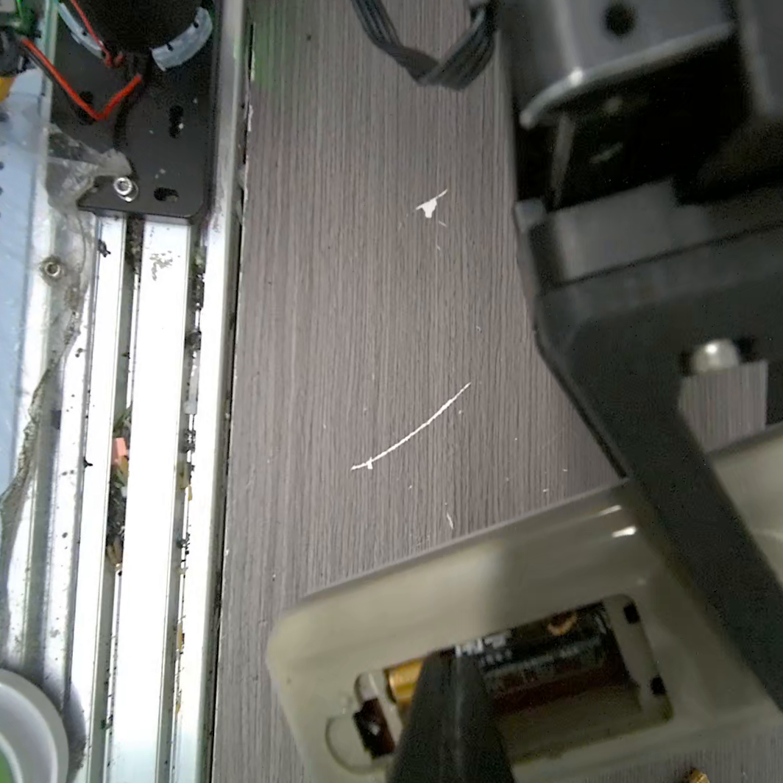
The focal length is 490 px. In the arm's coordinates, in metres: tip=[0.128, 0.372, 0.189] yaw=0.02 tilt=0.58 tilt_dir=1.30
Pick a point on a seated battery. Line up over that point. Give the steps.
Seated battery: at (546, 662)
Going straight down, the gripper lands at: (382, 527)
Error right in the picture ≈ 0.019 m
Error up in the picture ≈ 0.003 m
Picture right, in the arm's axes = (cos(yaw), sin(yaw)) = (cos(0.02), sin(0.02)) = (1.000, 0.020)
Picture up, in the arm's axes = (-sin(yaw), cos(yaw)) = (-0.020, 1.000)
Move = error right × picture right + error up × picture up = 0.019 × (1.000, 0.020) + 0.003 × (-0.020, 1.000) = (0.019, 0.003) m
Goal = tip + move = (0.128, 0.372) + (0.019, 0.003) = (0.147, 0.375) m
Length of the move = √(0.019² + 0.003²) = 0.019 m
Lined up to begin with (within 0.02 m)? 0.019 < 0.02, so yes
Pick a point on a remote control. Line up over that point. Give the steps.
Remote control: at (539, 563)
Going straight down, the gripper lands at: (382, 527)
Error right in the picture ≈ 0.016 m
Error up in the picture ≈ 0.022 m, after correcting for the viewing angle (in raw pixels, the point is below the landing spot)
Picture right, in the arm's axes = (cos(yaw), sin(yaw)) = (cos(0.02), sin(0.02)) = (1.000, 0.020)
Picture up, in the arm's axes = (-sin(yaw), cos(yaw)) = (-0.020, 1.000)
Move = error right × picture right + error up × picture up = 0.016 × (1.000, 0.020) + 0.022 × (-0.020, 1.000) = (0.016, 0.022) m
Goal = tip + move = (0.128, 0.372) + (0.016, 0.022) = (0.144, 0.394) m
Length of the move = √(0.016² + 0.022²) = 0.027 m
Lined up to begin with (within 0.02 m)? 0.027 ≥ 0.02, so no
